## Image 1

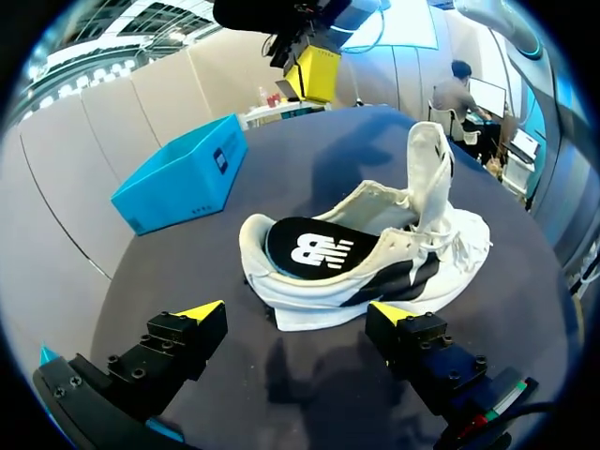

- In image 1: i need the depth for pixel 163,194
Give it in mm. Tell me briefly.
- The camera sees pixel 163,194 at a depth of 346 mm.
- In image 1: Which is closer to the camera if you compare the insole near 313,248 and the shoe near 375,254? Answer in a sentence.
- Of the two, the insole near 313,248 and the shoe near 375,254, the one nearest the camera is the shoe.
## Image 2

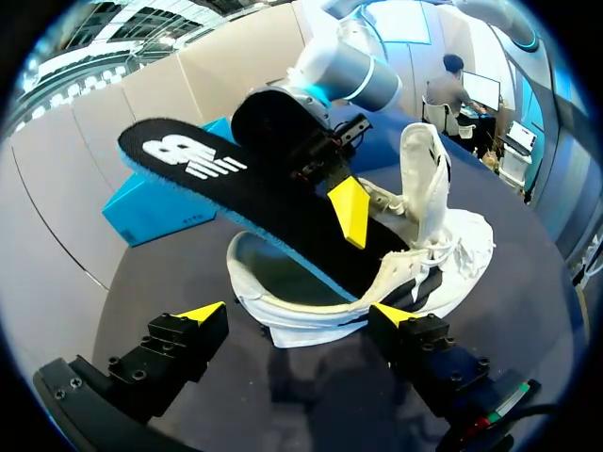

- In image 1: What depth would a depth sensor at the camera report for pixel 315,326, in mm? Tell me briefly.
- The camera is separated from pixel 315,326 by 187 mm.
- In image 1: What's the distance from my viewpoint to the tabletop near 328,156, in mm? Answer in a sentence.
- Along the camera's viewing axis, the tabletop near 328,156 is 460 mm out.
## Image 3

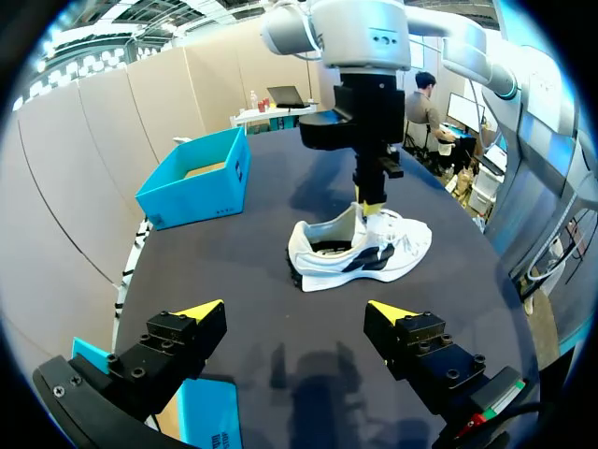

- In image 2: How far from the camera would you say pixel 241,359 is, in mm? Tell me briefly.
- The photo places pixel 241,359 at a depth of 182 mm.
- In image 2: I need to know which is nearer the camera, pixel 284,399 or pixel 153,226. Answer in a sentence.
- Of the two, pixel 284,399 and pixel 153,226, the one nearest the camera is pixel 284,399.
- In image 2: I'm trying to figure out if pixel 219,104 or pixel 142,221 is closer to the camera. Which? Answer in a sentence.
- Measured from the camera, the closer of pixel 219,104 and pixel 142,221 is pixel 142,221.
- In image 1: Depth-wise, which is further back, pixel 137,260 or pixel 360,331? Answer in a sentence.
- When pixel 137,260 and pixel 360,331 are compared by camera distance, the farther is pixel 137,260.
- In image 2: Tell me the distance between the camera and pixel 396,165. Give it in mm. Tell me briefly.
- The camera depth at pixel 396,165 is 363 mm.
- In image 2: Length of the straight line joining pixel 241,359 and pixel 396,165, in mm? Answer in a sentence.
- The real-world distance between pixel 241,359 and pixel 396,165 is approximately 428 mm.
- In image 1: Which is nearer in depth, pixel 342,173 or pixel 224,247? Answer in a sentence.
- Of pixel 342,173 and pixel 224,247, nearest the camera position is pixel 224,247.
